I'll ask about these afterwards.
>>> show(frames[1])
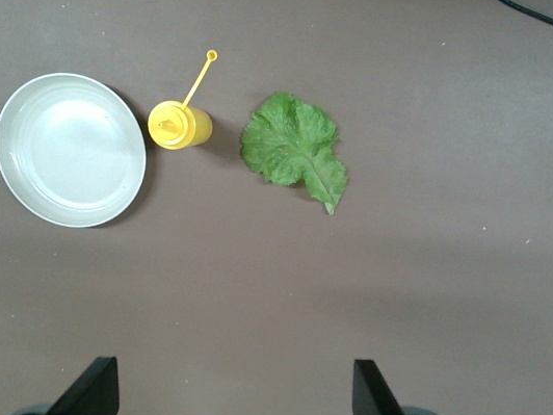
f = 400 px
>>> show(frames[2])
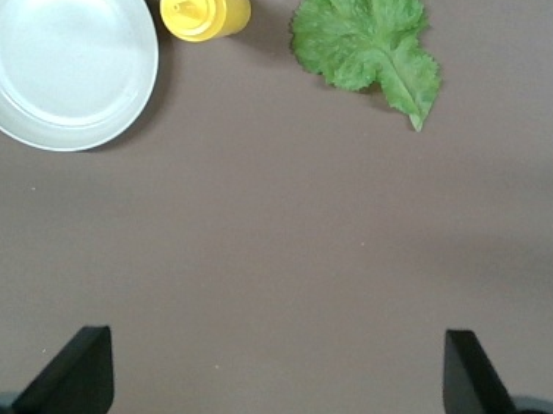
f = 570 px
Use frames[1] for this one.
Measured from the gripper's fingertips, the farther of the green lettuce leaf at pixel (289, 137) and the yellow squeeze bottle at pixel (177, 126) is the green lettuce leaf.
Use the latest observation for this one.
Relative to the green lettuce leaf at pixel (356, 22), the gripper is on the left.
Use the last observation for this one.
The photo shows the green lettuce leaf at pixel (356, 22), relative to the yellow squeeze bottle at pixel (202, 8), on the right.
